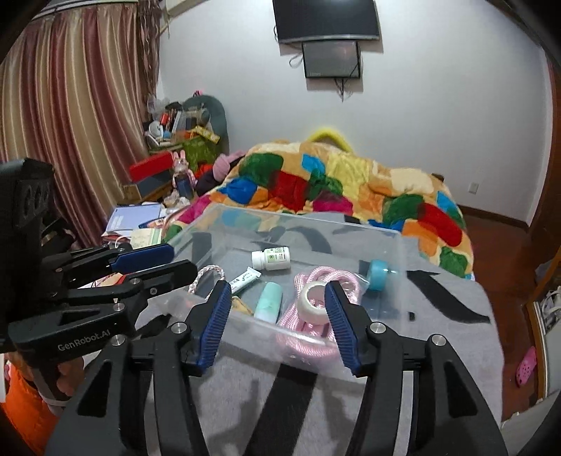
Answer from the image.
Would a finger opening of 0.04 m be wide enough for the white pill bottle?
yes
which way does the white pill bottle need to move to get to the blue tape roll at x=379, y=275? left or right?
right
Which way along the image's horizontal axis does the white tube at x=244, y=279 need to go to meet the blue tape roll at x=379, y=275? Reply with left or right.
right
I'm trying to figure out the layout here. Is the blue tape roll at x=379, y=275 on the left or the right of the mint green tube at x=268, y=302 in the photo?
right
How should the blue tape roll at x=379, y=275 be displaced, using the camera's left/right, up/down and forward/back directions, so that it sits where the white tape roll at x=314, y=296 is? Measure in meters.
left by 0.084 / down by 0.010 / back by 0.032
